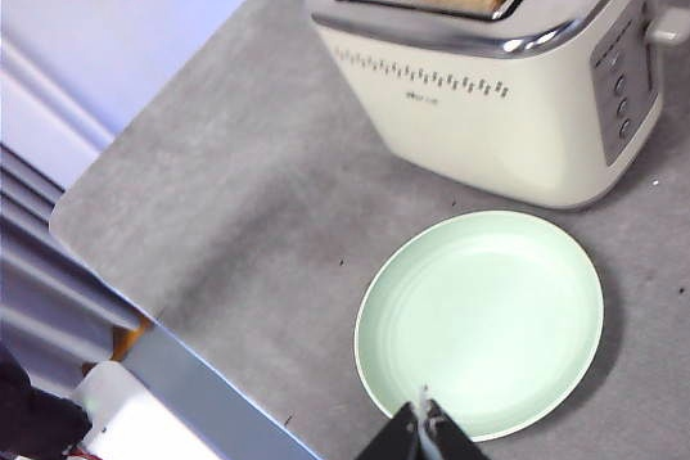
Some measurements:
Question: From the camera's view, to sweep the toaster away from the gripper, do you sweep to the right?
[a] yes
[b] no
Answer: a

Question: To push the plate seen at (481, 314) off the nearer of the photo's left and right edges, which side of it do I poke, left or right?
[a] right
[b] left
Answer: b

Question: Turn this photo upside down. Is the gripper then to the left or right of the toaster?
[a] right
[b] left
Answer: a

Question: If you had to point to where the plate seen at (481, 314) is, would you point left or right of centre?
[a] right
[b] left
Answer: a

